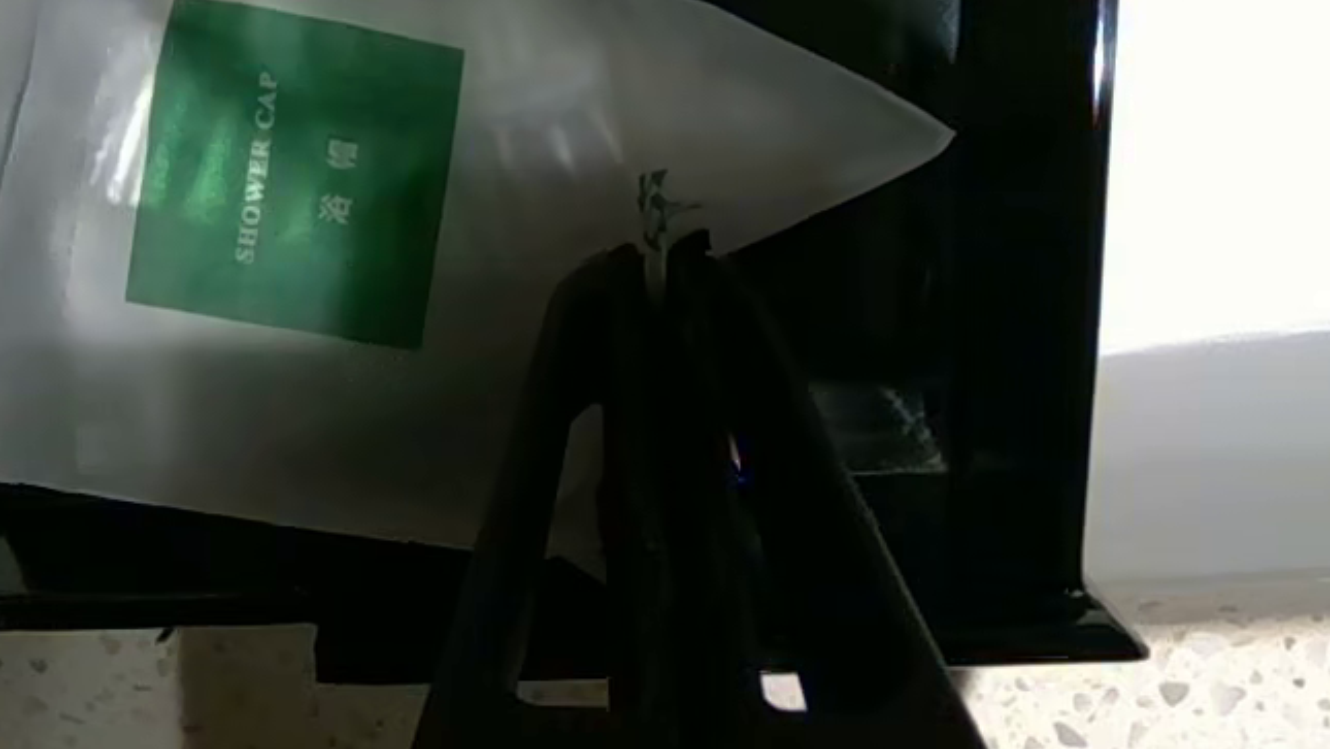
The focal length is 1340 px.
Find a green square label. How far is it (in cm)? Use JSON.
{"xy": [306, 104], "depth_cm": 14.3}
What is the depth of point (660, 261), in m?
0.14
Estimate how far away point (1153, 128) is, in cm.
30.4
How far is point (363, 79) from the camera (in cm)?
14.1
